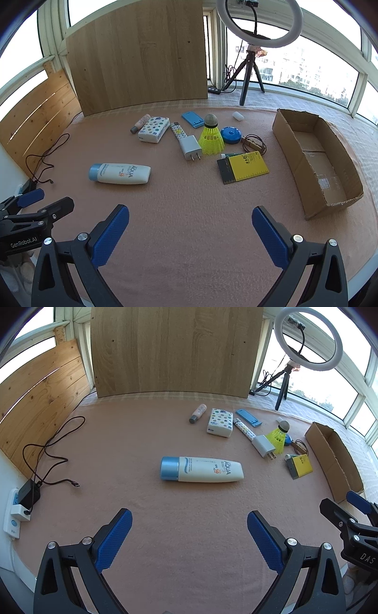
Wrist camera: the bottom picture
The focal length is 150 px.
### Does the blue cap @ <169, 468> surpass 2 in in width? Return a boolean.
False

### If I'm looking through this camera, how far away is the wooden board @ <175, 352>? Round it.
14 in

### Give the 3D distance separating the patterned white box @ <220, 422> and the blue cap @ <169, 468>. Round it.
7 in

### From this vantage point, how far off is the patterned white box @ <220, 422>? Round it.
13 in

